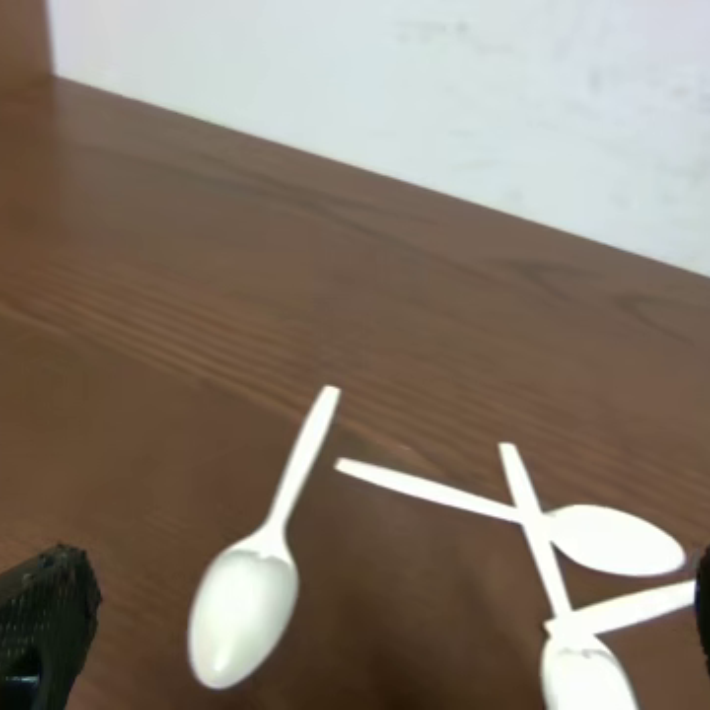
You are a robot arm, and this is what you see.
Operator: What's the straight-line gap from fingertip to the spoon seen at (247, 592)? No need to be exact.
Robot: approximately 18 centimetres
